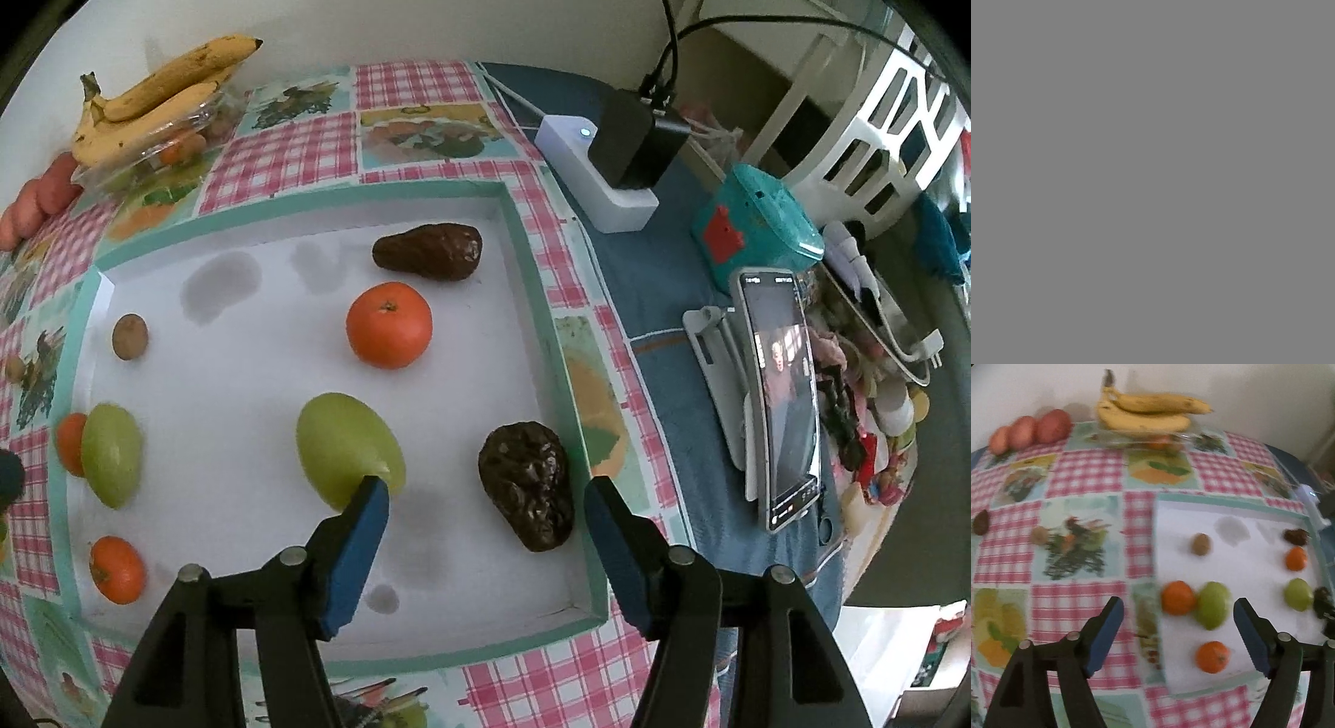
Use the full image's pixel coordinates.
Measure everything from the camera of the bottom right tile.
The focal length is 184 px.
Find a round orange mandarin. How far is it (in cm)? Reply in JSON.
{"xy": [1178, 598], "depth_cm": 17.1}
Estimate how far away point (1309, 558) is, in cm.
27.7
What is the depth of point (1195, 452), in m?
0.33
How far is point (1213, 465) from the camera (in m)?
0.31
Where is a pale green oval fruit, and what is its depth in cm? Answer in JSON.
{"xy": [1213, 606], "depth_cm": 17.3}
